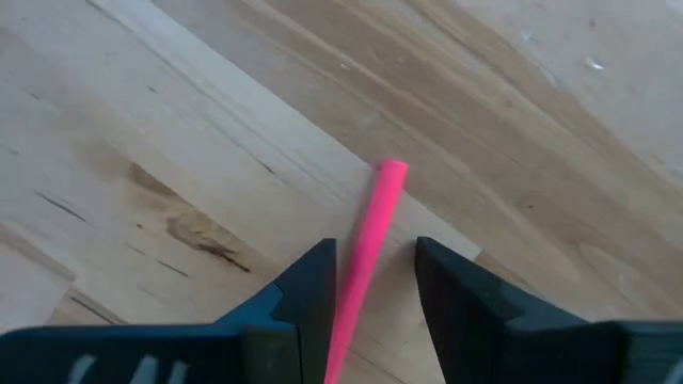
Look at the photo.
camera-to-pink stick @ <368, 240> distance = 11 centimeters
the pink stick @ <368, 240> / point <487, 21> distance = 7 centimeters
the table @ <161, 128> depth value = 11 centimeters
